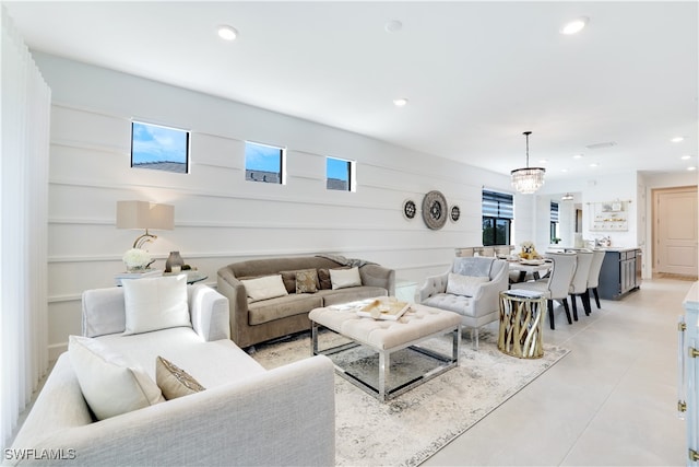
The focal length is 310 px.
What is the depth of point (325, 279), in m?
4.195
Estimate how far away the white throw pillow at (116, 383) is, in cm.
100.1
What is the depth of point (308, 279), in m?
3.859
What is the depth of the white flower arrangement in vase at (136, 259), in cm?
288.7
